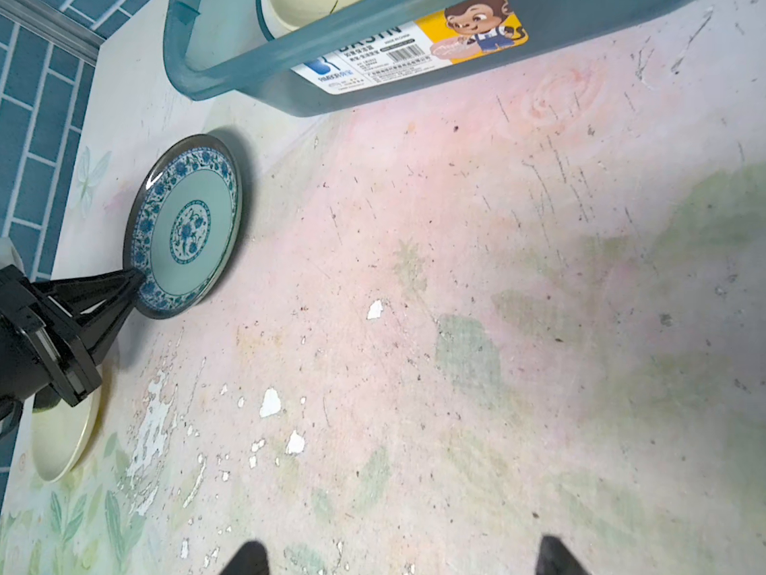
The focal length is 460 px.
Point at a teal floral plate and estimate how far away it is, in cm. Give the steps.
Position in the image: (186, 214)
Edge pixels: (153, 318), (210, 136)
Apparent size = sqrt((210 - 153)^2 + (318 - 136)^2) = 191 px
True size: about 15.6 cm
Distance from the camera = focal length * true size / apparent size = 460 * 15.6 / 191 = 37.6 cm
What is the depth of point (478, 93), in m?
0.254
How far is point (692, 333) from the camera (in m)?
0.173
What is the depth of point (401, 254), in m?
0.265
